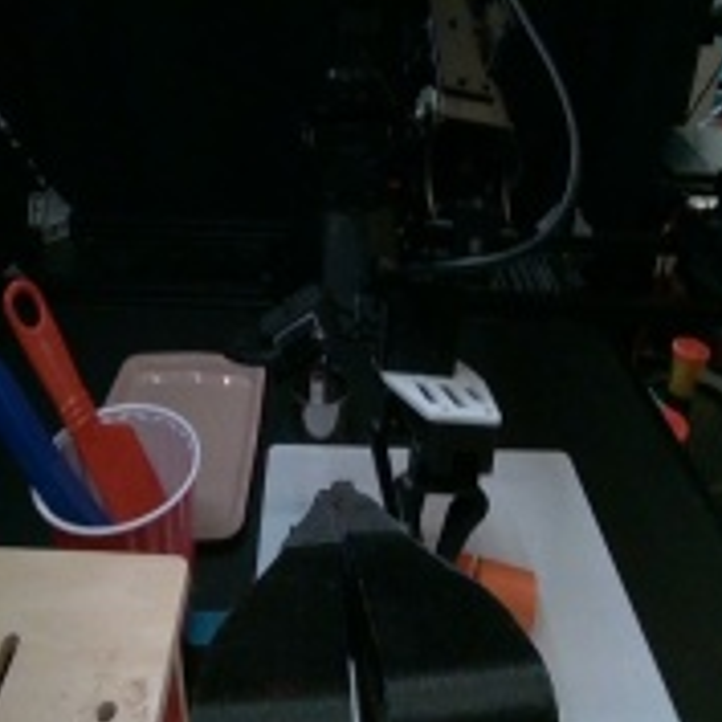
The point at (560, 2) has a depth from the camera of 0.779 m.
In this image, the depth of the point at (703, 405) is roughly 0.840 m.
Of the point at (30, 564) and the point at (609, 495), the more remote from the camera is the point at (609, 495).
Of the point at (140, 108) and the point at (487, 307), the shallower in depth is the point at (487, 307).
